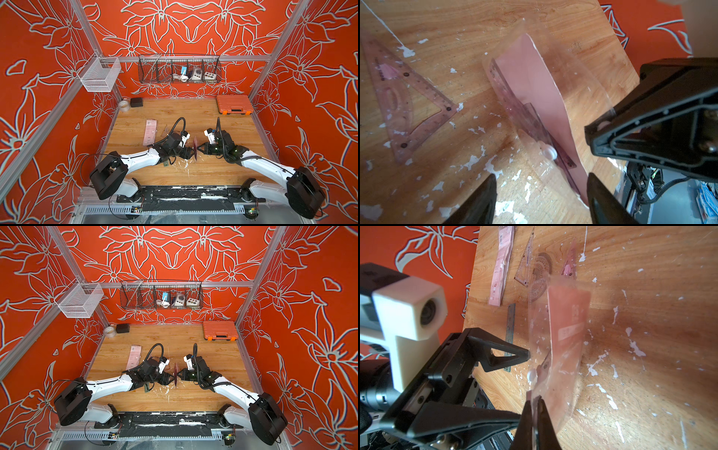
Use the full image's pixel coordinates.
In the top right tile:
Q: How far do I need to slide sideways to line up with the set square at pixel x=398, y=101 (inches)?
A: 5.6in left to line up with the set square at pixel x=398, y=101.
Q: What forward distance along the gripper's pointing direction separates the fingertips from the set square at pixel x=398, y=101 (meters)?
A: 0.052m forward.
